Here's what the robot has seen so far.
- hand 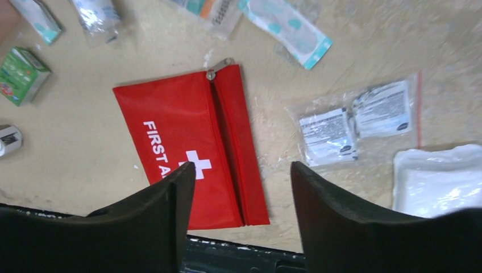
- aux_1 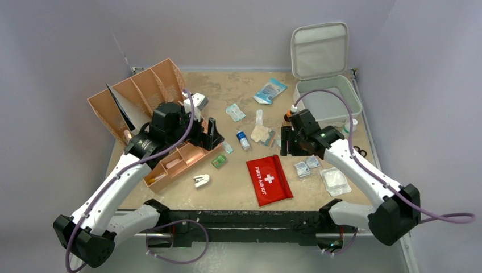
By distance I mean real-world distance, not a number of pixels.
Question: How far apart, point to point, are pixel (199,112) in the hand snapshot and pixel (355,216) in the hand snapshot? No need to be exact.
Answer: 8 inches.

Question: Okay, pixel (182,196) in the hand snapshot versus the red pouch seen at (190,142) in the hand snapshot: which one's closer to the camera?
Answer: Pixel (182,196) in the hand snapshot.

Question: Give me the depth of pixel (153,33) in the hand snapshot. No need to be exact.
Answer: 9 inches.

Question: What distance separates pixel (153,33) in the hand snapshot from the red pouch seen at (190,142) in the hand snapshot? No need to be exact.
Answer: 5 inches.

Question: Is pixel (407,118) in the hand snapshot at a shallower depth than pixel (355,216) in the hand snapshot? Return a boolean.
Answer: False

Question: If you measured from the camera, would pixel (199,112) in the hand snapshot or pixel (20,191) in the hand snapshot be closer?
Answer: Pixel (199,112) in the hand snapshot.

